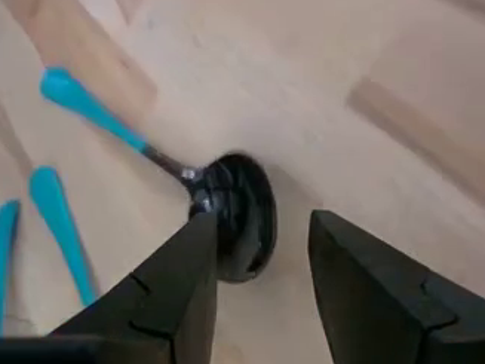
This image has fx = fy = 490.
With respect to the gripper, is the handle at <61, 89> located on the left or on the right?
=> Left
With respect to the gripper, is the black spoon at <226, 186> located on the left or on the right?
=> Left
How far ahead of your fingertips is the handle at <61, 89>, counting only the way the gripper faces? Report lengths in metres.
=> Approximately 0.174 metres
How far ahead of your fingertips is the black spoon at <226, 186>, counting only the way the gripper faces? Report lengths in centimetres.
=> Approximately 5.4 centimetres
